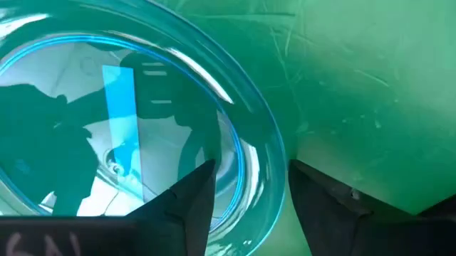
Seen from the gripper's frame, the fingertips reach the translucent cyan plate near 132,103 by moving 51 mm left, 32 mm up and 1 mm back.
